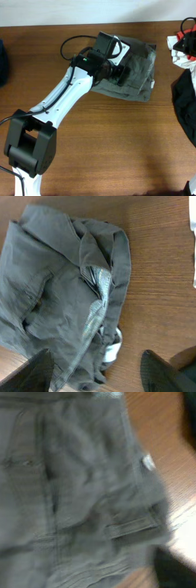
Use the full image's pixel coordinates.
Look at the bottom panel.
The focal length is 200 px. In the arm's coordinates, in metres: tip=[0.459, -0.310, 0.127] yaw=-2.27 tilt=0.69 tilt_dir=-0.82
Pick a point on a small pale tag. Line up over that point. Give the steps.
Small pale tag: pixel (148, 462)
Where the gripper would land: (60, 542)
Offset right in the image ≈ 0.114 m
Offset up in the image ≈ 0.102 m
Image right, in the arm's axes = (cos(yaw), sin(yaw)) = (cos(-2.27), sin(-2.27)) = (-0.644, -0.765)
Image up, in the arm's axes = (-sin(yaw), cos(yaw)) = (0.765, -0.644)
Move = offset right × image right + offset up × image up = 0.114 × (-0.644, -0.765) + 0.102 × (0.765, -0.644) = (0.005, -0.153) m
Target = tip + move = (0.459, -0.310) + (0.005, -0.153) = (0.464, -0.463) m
Distance to move = √(0.005² + (-0.153)²) = 0.153 m
Already lined up (within 0.02 m)? 0.153 ≥ 0.02, so no
